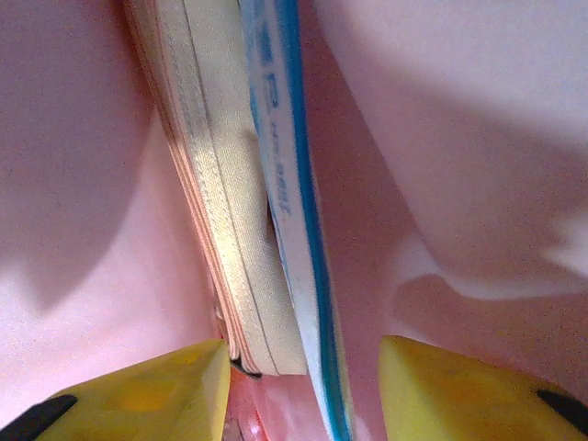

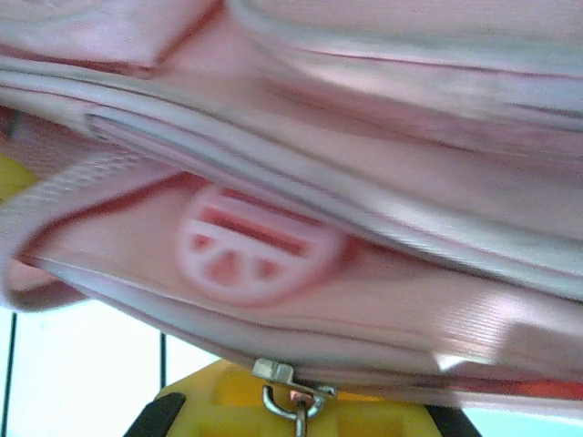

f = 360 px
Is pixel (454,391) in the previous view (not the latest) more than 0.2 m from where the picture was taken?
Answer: no
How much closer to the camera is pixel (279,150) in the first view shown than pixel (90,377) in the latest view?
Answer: 0.109 m
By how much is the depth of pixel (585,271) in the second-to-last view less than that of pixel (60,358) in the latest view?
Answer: 0.149 m
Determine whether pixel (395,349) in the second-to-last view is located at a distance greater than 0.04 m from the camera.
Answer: yes
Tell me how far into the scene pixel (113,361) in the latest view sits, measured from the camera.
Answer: 0.197 m
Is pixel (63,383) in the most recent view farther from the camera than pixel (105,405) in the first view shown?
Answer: yes
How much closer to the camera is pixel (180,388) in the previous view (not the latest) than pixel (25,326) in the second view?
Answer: 0.146 m
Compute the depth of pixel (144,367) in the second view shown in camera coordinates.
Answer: 0.192 m
